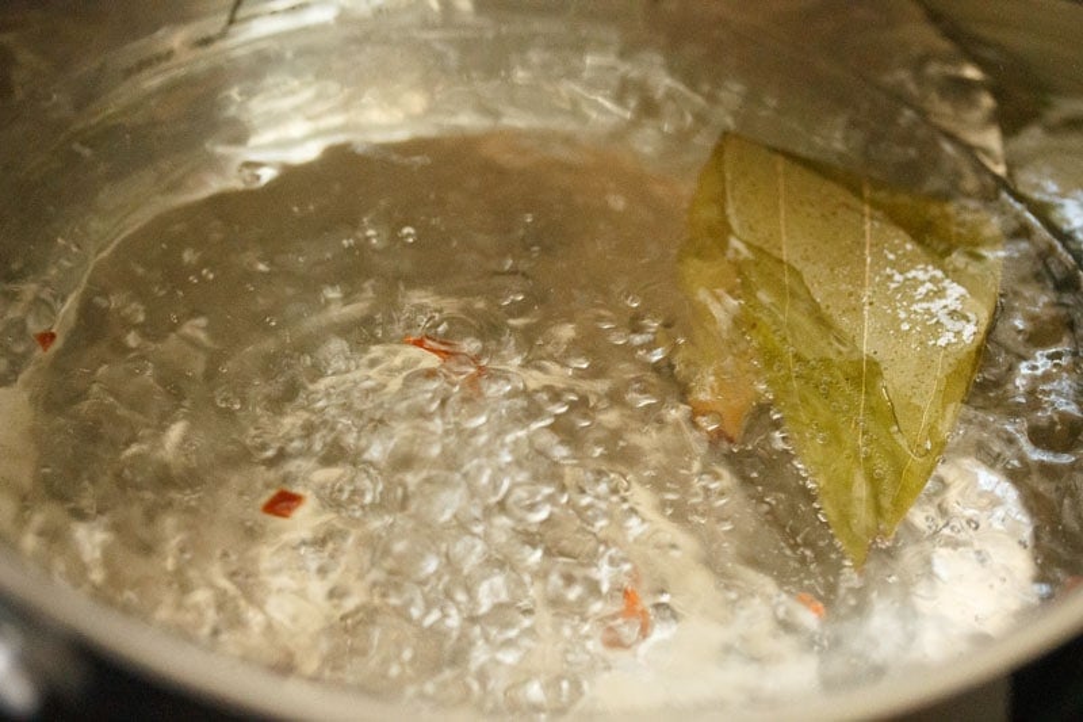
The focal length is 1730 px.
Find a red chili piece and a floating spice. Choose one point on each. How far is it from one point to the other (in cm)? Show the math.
Red chili piece: pixel (444, 351), depth ≈ 24.8 cm
Floating spice: pixel (837, 323), depth ≈ 25.6 cm
Offset in the image plane ≈ 5.8 cm
Depth offset = 25.6 − 24.8 = 0.8 cm
Distance = √(offset in the image plane² + depth offset²) = √(5.8² + 0.8²) = 5.9 cm
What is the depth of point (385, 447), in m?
0.235
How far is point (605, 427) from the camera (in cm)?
24.0
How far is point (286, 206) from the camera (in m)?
0.268
